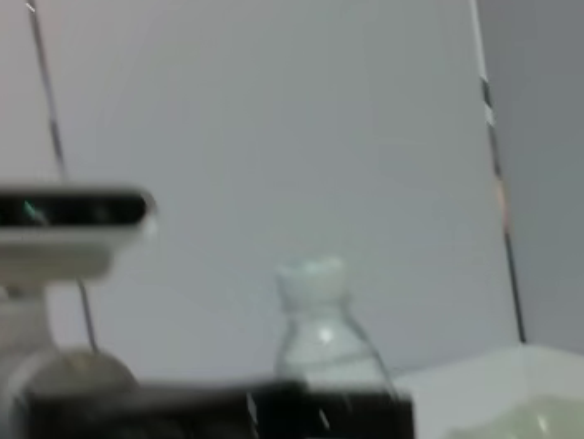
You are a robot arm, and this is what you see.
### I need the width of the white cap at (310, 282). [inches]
0.8 inches

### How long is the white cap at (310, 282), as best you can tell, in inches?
1.1 inches

